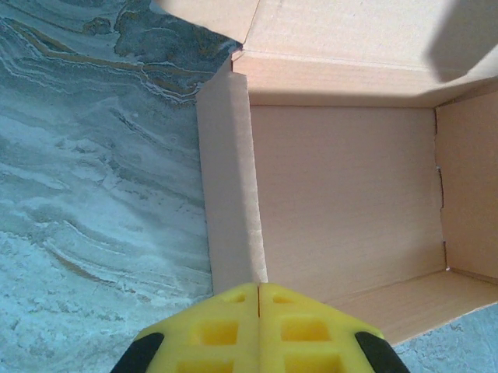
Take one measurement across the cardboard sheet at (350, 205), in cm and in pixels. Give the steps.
Actual size ≈ 9.4 cm
Edge pixels: (342, 108), (358, 291)
Apparent size = √((358 − 342)² + (291 − 108)²) = 184 px
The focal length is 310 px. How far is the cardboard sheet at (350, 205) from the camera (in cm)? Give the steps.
Distance = focal length × actual size / apparent size = 310 × 9.4 / 184 = 15.8 cm
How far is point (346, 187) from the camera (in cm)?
15.5
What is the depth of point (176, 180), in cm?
12.5
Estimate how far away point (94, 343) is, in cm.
11.1
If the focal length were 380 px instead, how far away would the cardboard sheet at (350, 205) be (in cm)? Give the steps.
Distance = focal length × actual size / apparent size = 380 × 9.4 / 184 = 19.4 cm
